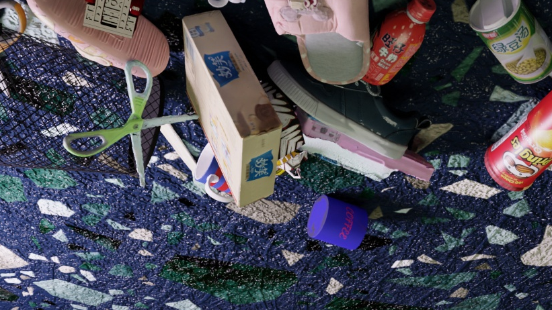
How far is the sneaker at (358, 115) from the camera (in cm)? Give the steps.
Edges: (270, 65), (412, 141)
Real span across the line of sight ≈ 22.4 cm
Span in pixels = √((412 - 270)² + (141 - 65)²) = 161 px
Focal length ≈ 620 px
Distance = focal length × real span / span in pixels = 620 × 22.4 / 161 = 86.3 cm
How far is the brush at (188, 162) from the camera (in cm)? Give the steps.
Edges: (163, 125), (213, 194)
Real span across the line of sight ≈ 14.6 cm
Span in pixels = √((213 - 163)² + (194 - 125)²) = 85 px
Distance = focal length × real span / span in pixels = 620 × 14.6 / 85 = 106.5 cm
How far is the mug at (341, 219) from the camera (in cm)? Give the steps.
Edges: (310, 213), (366, 232)
Real span across the line of sight ≈ 10.9 cm
Span in pixels = √((366 - 310)² + (232 - 213)²) = 59 px
Distance = focal length × real span / span in pixels = 620 × 10.9 / 59 = 114.5 cm
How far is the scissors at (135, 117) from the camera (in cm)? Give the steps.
Edges: (143, 63), (68, 152)
Real span across the line of sight ≈ 14.9 cm
Span in pixels = √((143 - 68)² + (152 - 63)²) = 116 px
Distance = focal length × real span / span in pixels = 620 × 14.9 / 116 = 79.6 cm
